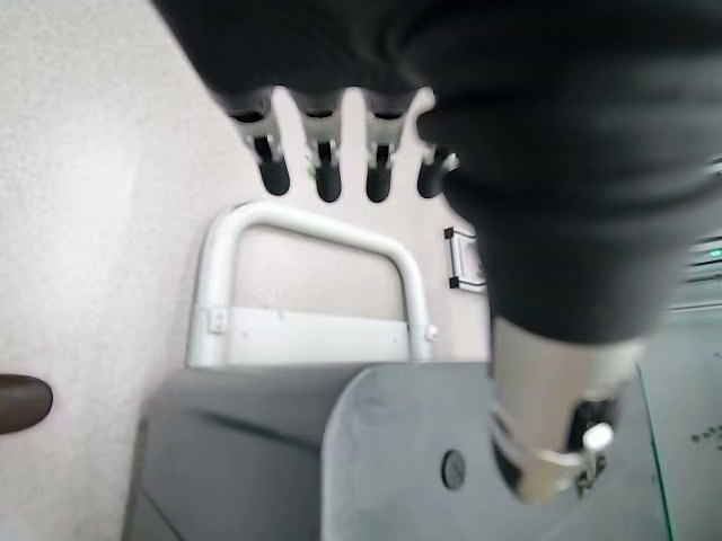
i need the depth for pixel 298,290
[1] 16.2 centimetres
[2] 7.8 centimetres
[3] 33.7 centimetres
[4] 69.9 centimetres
4
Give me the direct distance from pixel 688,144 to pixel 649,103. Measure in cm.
0.9 centimetres
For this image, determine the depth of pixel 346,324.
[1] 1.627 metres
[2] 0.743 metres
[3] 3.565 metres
2
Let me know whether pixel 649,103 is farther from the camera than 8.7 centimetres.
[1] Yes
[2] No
2
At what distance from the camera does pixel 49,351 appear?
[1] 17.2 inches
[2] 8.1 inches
1
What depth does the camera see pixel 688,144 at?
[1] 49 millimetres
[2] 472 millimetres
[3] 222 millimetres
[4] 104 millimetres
1
